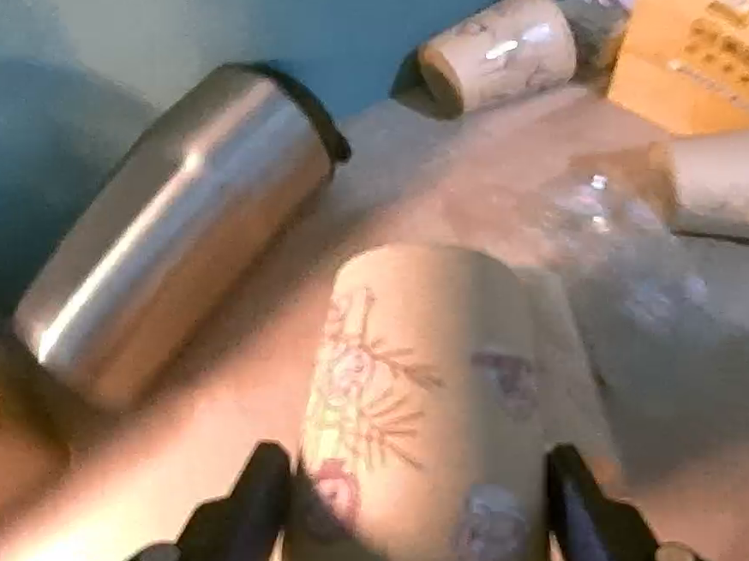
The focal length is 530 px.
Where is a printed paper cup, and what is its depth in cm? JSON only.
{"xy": [424, 421], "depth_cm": 9.6}
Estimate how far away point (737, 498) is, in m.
0.21
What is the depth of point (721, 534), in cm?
20.1
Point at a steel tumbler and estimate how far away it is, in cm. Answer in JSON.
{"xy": [183, 224], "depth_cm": 19.3}
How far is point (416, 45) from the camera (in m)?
0.30
